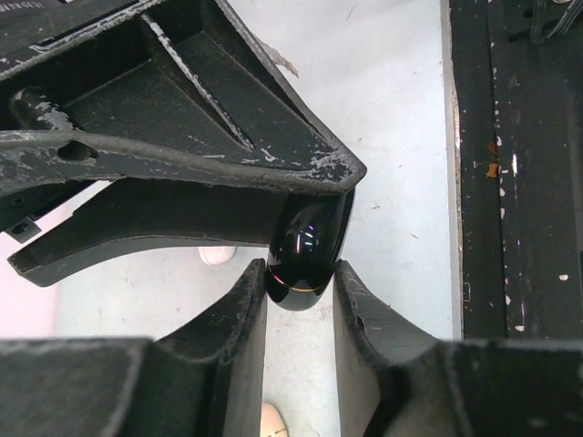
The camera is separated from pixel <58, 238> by 15.4 cm.
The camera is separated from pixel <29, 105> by 10.3 cm.
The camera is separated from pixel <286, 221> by 12.2 cm.
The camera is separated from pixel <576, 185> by 21.3 cm.
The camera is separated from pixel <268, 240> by 16.3 cm.
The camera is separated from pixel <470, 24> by 27.3 cm.
